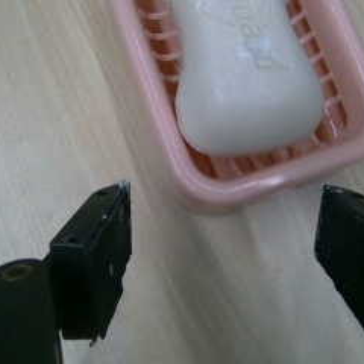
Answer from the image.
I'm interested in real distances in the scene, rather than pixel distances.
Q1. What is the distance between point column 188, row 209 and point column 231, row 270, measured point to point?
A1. 1.2in

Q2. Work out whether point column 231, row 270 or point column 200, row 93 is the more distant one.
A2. point column 231, row 270

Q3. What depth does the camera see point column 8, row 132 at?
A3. 5.7in

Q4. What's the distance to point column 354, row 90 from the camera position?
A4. 4.9in

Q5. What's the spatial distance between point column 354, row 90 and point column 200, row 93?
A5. 2.5in

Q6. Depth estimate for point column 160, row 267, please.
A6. 5.5in

